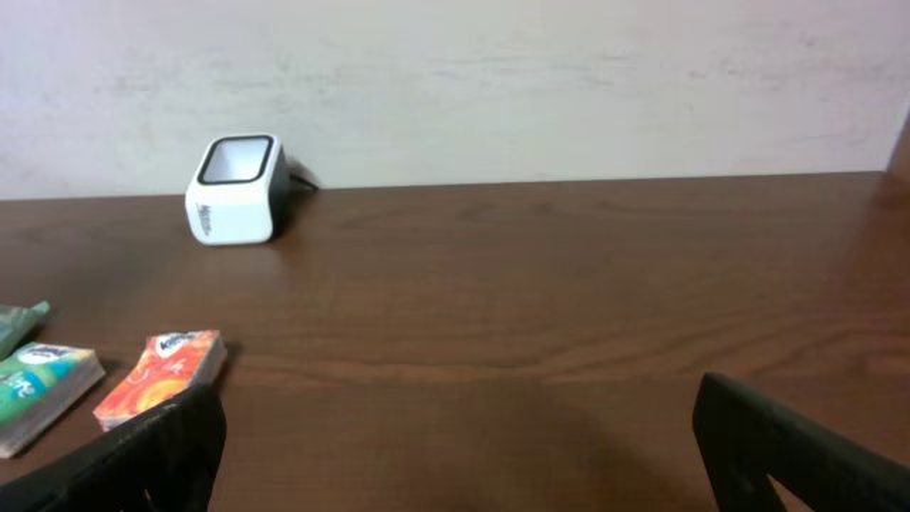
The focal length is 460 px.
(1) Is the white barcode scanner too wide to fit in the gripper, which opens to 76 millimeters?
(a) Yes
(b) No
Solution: (a)
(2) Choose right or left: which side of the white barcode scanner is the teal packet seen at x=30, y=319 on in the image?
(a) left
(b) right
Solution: (a)
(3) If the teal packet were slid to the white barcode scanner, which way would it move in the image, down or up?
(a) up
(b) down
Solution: (a)
